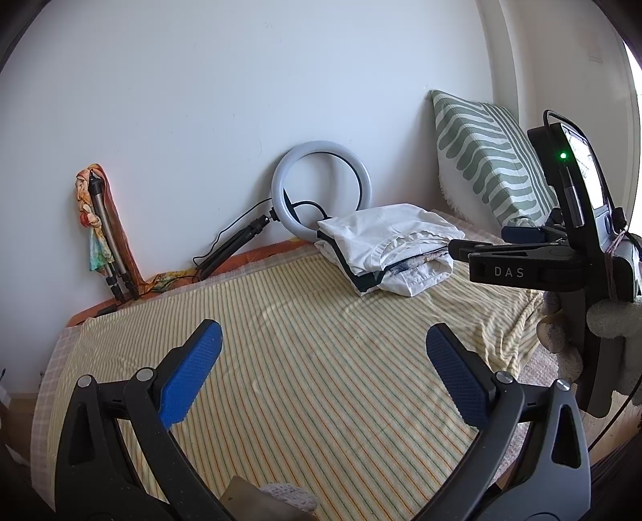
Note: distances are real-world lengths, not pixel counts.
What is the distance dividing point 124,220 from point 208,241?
0.225 meters

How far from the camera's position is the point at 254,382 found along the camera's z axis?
0.253 meters

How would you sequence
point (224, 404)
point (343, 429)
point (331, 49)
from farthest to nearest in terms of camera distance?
point (331, 49), point (224, 404), point (343, 429)

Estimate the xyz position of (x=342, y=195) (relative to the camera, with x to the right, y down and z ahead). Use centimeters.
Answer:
(6.0, -15.7, 66.5)

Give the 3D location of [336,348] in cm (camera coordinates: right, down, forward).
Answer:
(2.0, 12.2, 29.8)

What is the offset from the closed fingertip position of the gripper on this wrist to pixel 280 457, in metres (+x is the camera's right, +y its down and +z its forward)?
(-0.038, 0.156, 0.037)

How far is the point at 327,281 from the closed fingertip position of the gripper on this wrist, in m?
0.315

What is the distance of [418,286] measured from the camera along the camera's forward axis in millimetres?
379

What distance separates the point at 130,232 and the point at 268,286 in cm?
36.9

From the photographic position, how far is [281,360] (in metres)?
0.288

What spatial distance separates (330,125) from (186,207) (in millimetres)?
416

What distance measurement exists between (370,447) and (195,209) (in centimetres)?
55.6

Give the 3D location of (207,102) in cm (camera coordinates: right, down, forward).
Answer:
(-25.7, -33.8, 43.7)

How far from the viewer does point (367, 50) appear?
536 mm

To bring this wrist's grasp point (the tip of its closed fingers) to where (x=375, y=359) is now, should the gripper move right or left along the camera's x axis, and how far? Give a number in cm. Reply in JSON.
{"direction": "right", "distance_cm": 6.5}

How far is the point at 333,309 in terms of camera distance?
372mm

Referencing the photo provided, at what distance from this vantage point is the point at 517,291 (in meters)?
0.318

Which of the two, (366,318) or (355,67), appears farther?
(355,67)

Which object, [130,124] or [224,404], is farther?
[130,124]

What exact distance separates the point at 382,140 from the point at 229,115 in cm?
43.8

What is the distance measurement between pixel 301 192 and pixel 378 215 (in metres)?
0.205

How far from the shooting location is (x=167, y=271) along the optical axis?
20.74 inches

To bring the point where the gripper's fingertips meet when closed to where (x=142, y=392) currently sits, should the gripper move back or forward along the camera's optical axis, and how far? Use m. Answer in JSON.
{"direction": "back", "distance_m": 0.081}

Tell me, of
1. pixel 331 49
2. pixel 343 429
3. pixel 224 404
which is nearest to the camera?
pixel 343 429

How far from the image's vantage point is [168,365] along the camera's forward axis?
0.212 ft

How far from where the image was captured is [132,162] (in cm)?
40.4
